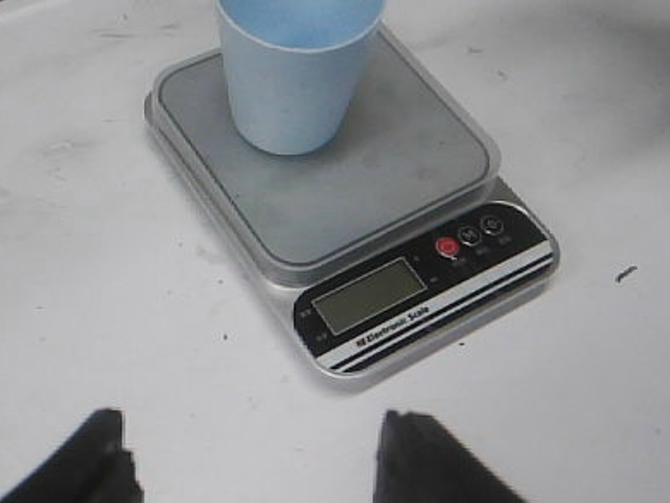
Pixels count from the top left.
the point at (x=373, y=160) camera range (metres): 0.43
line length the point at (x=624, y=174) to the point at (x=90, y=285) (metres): 0.30
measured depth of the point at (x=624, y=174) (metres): 0.50
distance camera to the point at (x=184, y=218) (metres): 0.44
